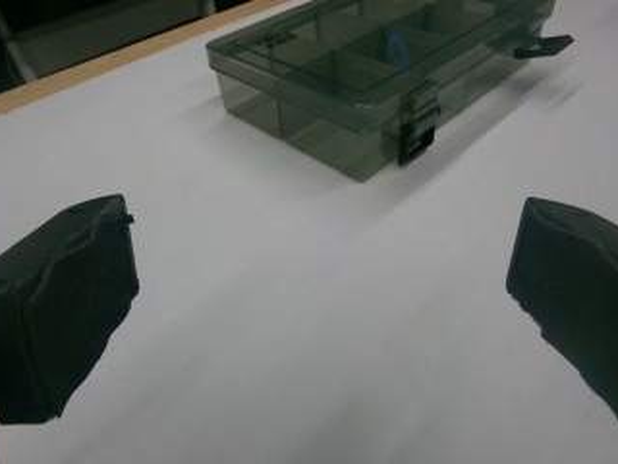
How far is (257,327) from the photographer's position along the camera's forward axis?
16.5 cm

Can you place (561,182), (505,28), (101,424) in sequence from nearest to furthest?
(101,424)
(561,182)
(505,28)

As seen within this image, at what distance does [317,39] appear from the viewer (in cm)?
32.0

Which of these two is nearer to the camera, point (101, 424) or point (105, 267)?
point (105, 267)

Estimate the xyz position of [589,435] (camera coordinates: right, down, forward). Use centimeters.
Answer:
(8.6, 6.2, 13.0)

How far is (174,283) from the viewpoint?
0.18 meters

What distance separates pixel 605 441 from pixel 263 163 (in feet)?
0.64

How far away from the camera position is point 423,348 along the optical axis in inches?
6.08

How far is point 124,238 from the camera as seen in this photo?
8.8cm

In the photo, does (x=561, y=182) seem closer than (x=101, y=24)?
Yes

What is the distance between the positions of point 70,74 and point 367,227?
0.37 m

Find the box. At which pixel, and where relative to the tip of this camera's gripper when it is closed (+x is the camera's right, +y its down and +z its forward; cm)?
[365,72], offset (3.1, -8.5, 12.7)

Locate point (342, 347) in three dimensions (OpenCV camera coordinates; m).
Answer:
(0.012, 0.043, 0.157)

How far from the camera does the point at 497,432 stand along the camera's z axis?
13.2 cm

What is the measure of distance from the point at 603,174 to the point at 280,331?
185 millimetres

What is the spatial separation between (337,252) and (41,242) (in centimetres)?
13.5

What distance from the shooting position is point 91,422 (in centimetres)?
14.1

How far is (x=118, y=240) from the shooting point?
85mm
